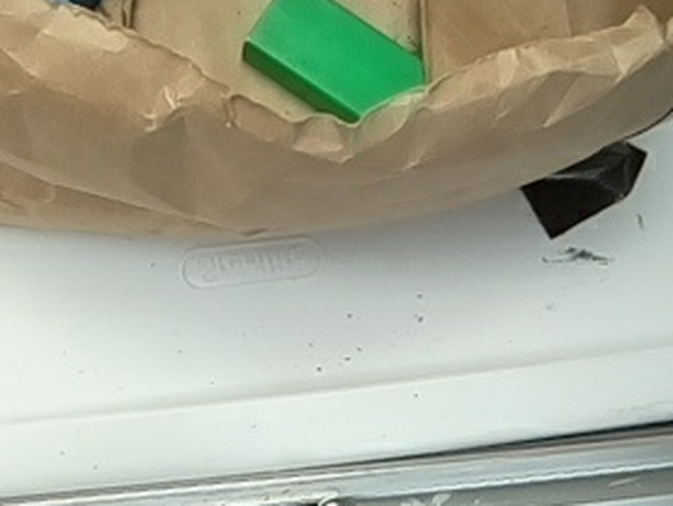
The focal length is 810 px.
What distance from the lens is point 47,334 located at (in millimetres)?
272

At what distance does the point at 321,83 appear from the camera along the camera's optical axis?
29.5 centimetres

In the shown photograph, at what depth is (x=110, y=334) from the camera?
0.276 metres

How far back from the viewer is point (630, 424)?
303 mm

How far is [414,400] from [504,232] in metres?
0.068

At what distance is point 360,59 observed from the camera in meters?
0.300

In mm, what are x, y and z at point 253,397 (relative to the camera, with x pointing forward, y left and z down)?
(281, 27, 50)

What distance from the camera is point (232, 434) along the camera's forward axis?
276mm

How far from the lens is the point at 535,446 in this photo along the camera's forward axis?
0.296 metres

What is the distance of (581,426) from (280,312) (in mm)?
114

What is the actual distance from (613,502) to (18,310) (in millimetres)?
222

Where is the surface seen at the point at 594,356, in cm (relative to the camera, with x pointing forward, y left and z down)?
(30.6, -9.2, 3.7)

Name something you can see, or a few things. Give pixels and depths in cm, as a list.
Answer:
- white board [266,346]: 28.5 cm
- green block [329,49]: 29.9 cm

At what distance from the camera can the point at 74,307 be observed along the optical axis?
275 mm

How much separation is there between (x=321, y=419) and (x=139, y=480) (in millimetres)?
67
